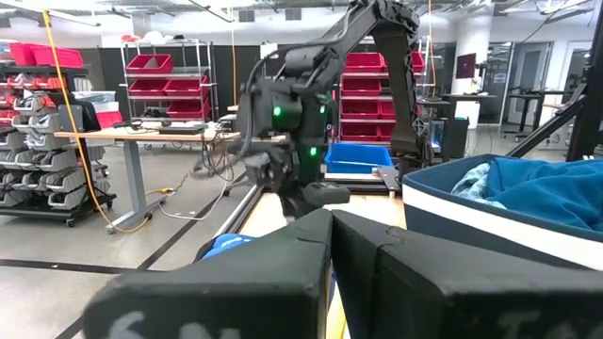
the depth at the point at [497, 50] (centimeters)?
Depth: 434cm.
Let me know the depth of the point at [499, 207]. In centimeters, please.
The point at [499, 207] sits about 33cm away.
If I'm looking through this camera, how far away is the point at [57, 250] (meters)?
I'd say 2.06m.
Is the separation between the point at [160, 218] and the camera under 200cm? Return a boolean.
False
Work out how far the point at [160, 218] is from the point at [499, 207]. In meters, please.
I'd say 2.67m.
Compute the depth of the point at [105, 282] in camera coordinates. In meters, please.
That's 1.74m.
